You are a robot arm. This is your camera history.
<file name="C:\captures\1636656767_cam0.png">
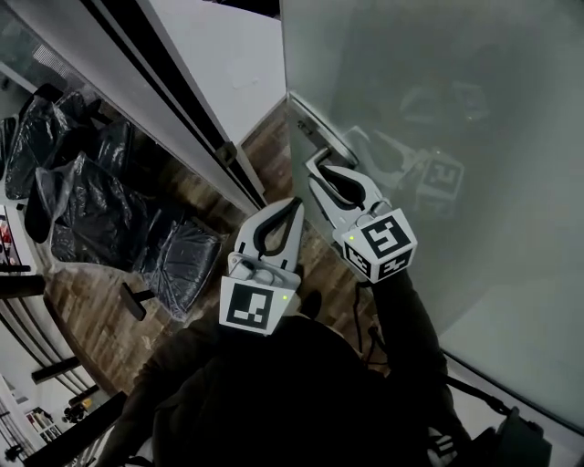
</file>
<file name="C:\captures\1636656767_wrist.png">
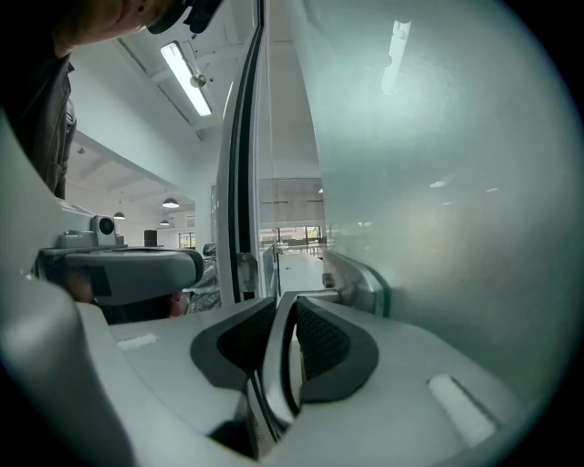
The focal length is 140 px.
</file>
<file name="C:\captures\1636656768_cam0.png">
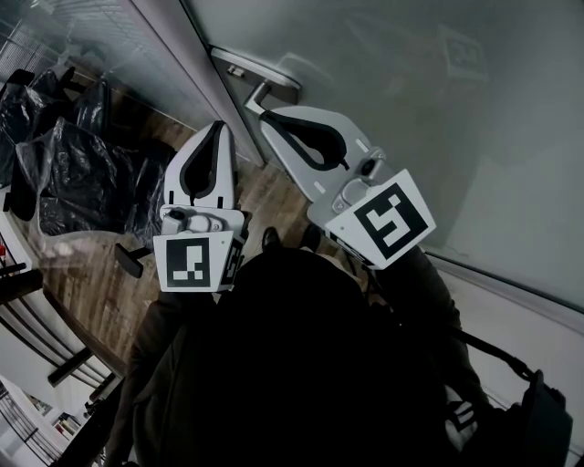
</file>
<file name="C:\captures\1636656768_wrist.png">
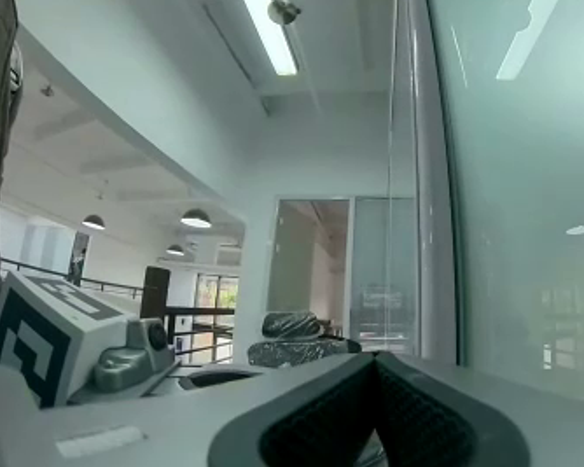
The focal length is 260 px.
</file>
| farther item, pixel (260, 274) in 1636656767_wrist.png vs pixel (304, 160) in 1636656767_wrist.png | pixel (304, 160) in 1636656767_wrist.png |
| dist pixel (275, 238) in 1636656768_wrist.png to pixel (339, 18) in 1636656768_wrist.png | 267 cm |
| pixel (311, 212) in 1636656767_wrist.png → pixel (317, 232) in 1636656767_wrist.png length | 51 cm |
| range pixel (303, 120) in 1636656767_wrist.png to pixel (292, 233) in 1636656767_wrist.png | 279 cm |
